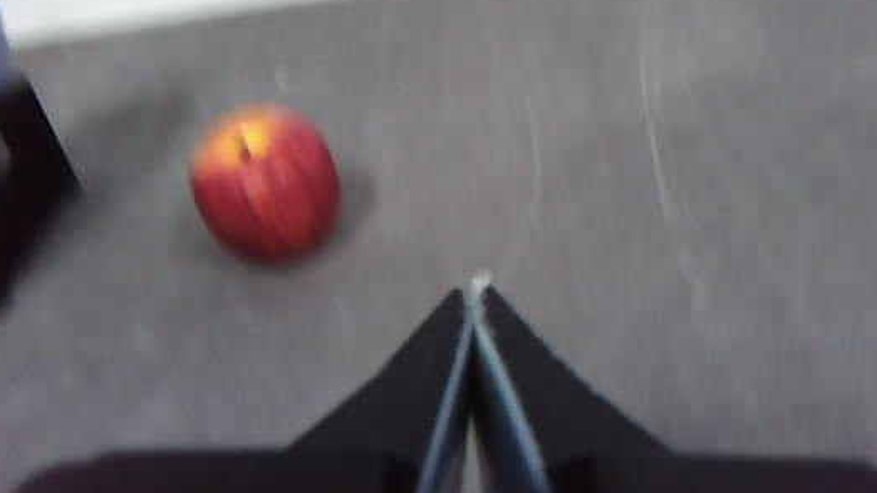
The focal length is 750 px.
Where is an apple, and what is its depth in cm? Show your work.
Pixel: (264, 170)
Endpoints: (202, 215), (329, 152)
Size in pixels = sqrt((329 - 202)**2 + (215 - 152)**2) = 142 px
True size ~ 7.0 cm
Depth = focal length * true size / size in pixels = 750 * 7.0 / 142 = 37.0 cm
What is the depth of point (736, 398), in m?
0.295
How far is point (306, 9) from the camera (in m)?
0.747
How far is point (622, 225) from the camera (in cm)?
39.4
